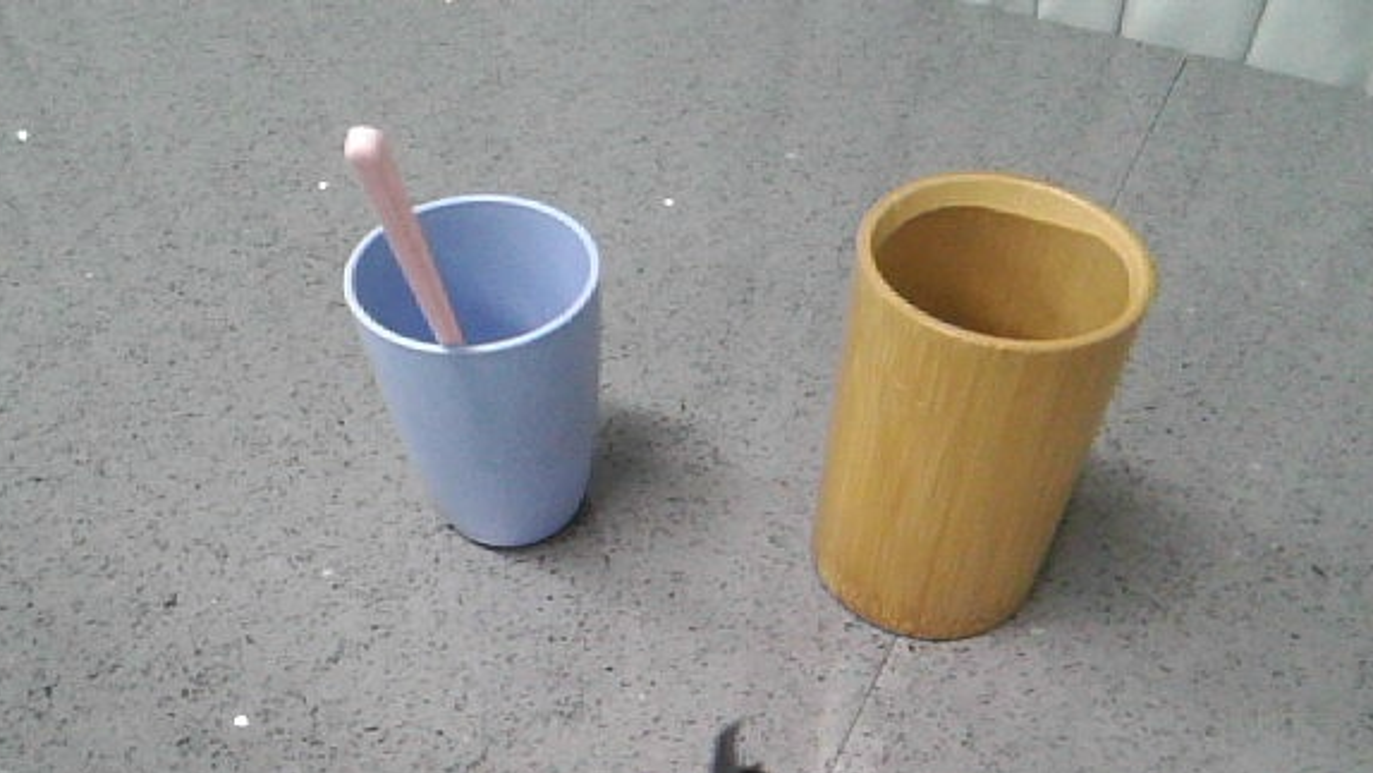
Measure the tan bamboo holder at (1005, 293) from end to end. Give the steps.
Real size ~ 14.7 cm
Opposite edges: (861, 613), (1039, 181)
Size in the image = sqrt((1039 - 861)**2 + (613 - 181)**2) = 467 px
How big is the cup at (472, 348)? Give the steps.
Real size ~ 11.7 cm
Opposite edges: (472, 197), (472, 539)
Size in the image = 539 - 197 = 342 px
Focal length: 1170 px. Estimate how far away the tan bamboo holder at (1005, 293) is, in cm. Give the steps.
Distance from the camera = focal length * real size / size in the image = 1170 * 14.7 / 467 = 36.8 cm
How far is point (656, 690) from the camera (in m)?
0.391
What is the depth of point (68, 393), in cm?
48.3
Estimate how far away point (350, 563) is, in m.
0.425
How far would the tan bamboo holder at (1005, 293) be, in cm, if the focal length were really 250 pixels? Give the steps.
Distance from the camera = focal length * real size / size in the image = 250 * 14.7 / 467 = 7.9 cm
